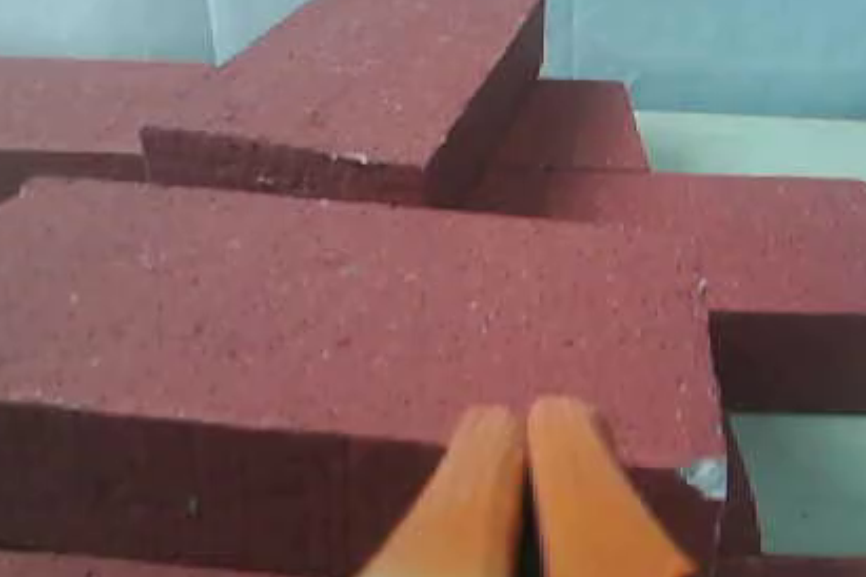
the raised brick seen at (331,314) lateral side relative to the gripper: Left
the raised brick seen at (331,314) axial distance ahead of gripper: 17.1 centimetres
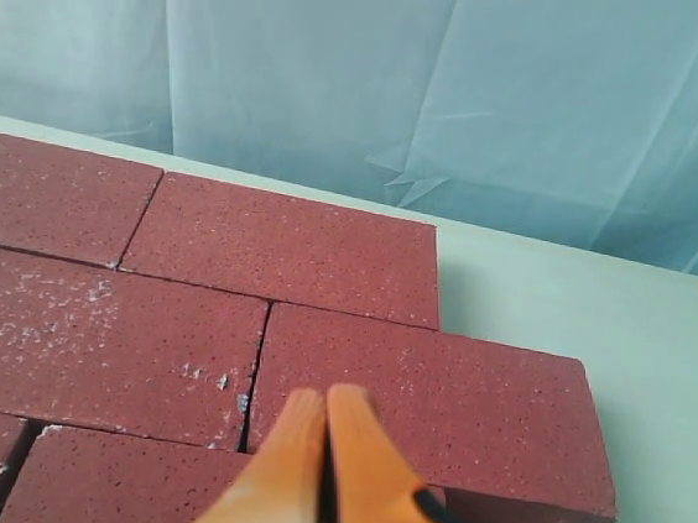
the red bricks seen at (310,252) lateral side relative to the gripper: Left
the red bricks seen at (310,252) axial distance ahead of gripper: 35.6 centimetres
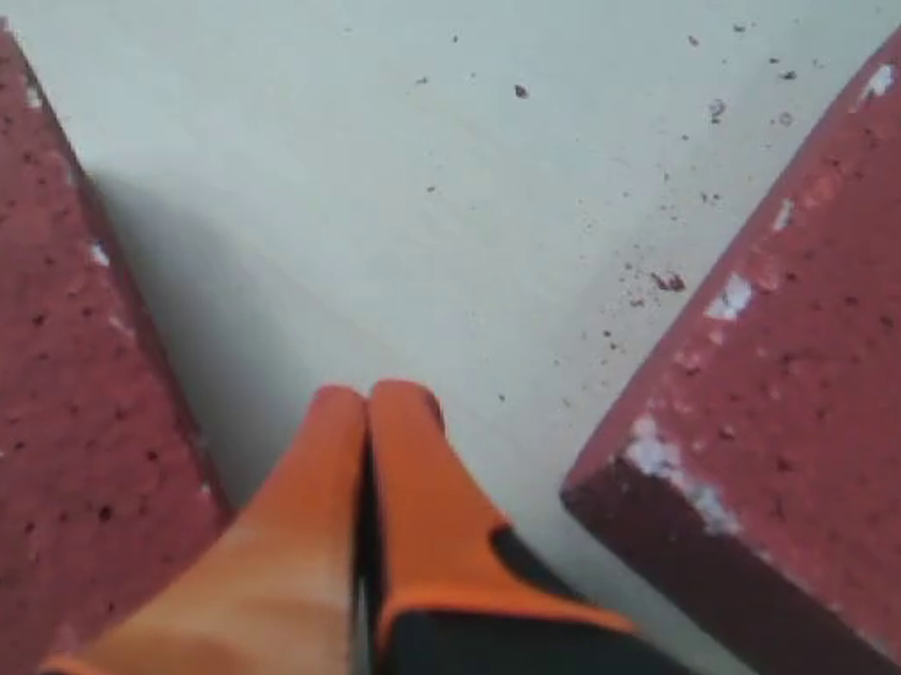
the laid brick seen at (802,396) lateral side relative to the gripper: Right
